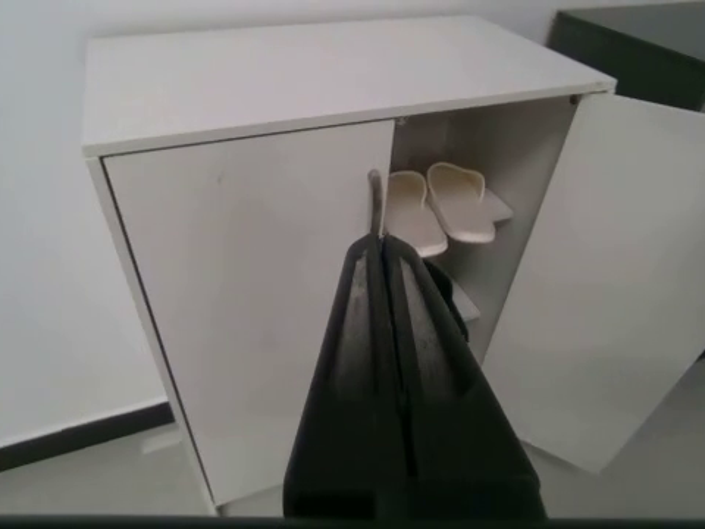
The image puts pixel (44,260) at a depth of 0.777 meters.
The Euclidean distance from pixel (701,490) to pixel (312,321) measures 1.094 meters.
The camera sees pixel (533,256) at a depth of 0.735 meters.
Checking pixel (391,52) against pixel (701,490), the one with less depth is pixel (391,52).
